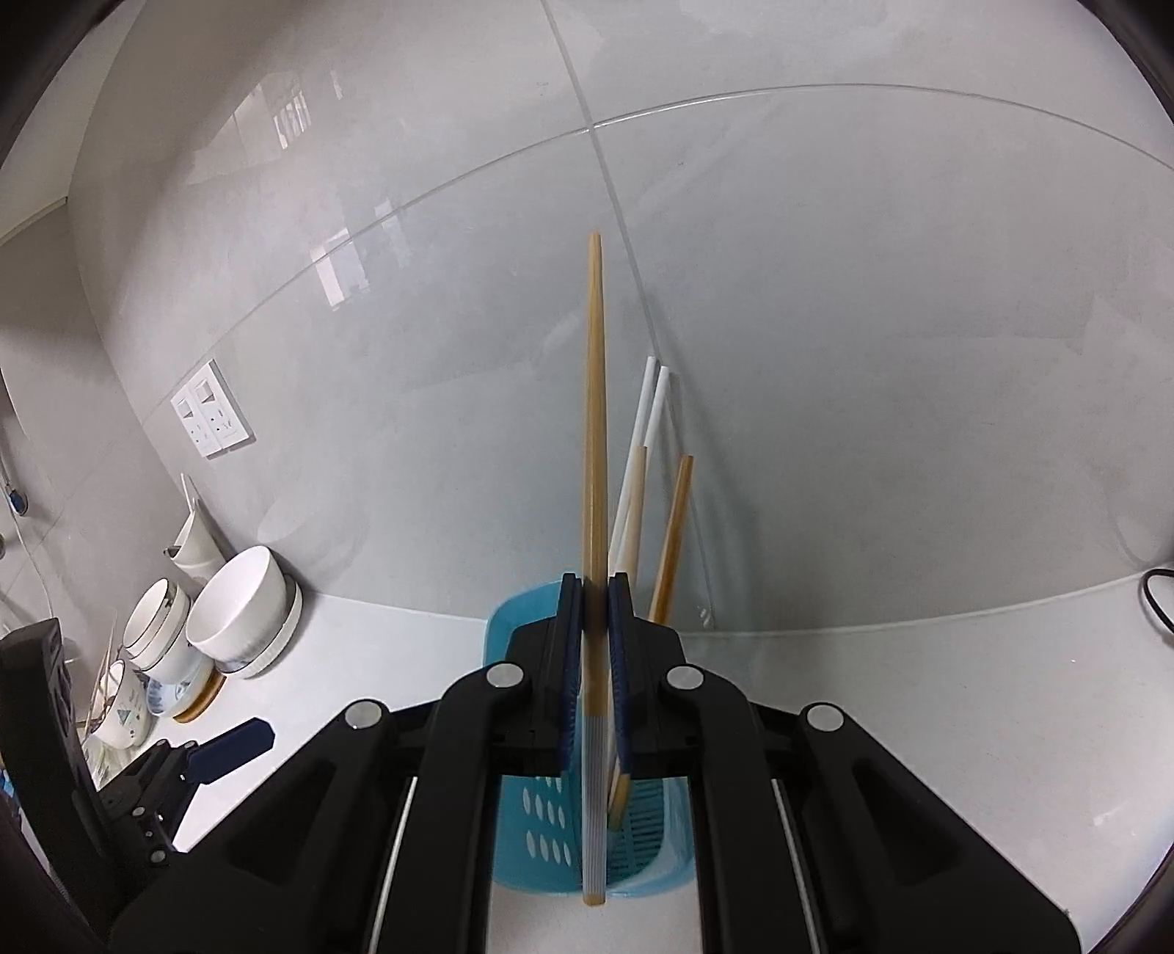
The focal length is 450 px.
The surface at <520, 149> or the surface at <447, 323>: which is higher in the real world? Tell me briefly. The surface at <520, 149> is higher.
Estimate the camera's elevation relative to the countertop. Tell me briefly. It's 29.8 cm up.
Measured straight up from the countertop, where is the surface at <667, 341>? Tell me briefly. It's 22.5 cm up.
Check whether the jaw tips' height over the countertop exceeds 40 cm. No.
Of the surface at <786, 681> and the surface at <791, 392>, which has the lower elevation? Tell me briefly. The surface at <786, 681> is lower.
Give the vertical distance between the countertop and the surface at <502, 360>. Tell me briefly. Its height is 23.2 cm.
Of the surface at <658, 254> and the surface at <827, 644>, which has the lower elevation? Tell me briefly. The surface at <827, 644> is lower.
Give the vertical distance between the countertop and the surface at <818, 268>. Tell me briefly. It's 24.9 cm up.
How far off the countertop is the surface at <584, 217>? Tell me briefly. Its height is 28.8 cm.
